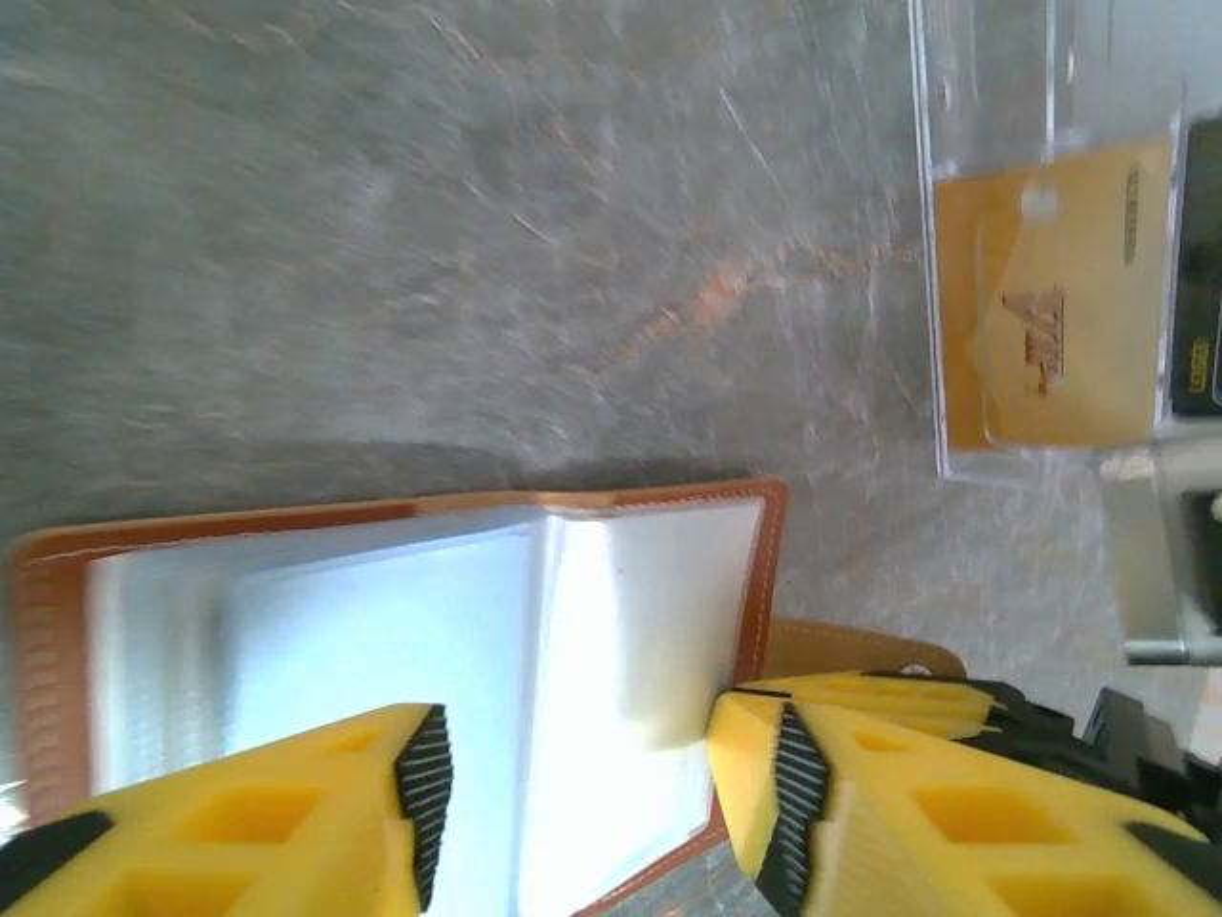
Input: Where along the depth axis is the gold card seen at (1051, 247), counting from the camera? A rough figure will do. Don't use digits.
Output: Twenty-one centimetres.
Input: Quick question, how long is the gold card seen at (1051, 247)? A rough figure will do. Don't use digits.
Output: Eight centimetres.
